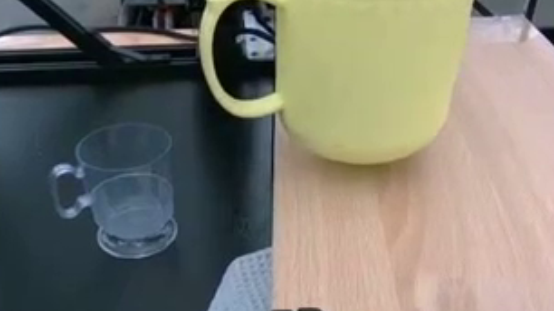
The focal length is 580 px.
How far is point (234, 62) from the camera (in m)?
0.76
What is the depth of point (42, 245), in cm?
48.8
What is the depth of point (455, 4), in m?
0.24
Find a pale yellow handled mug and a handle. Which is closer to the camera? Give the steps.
Pale yellow handled mug: at (372, 2), depth ≈ 22.8 cm
Handle: at (252, 109), depth ≈ 28.9 cm
Comparison: 22.8 < 28.9
Answer: pale yellow handled mug
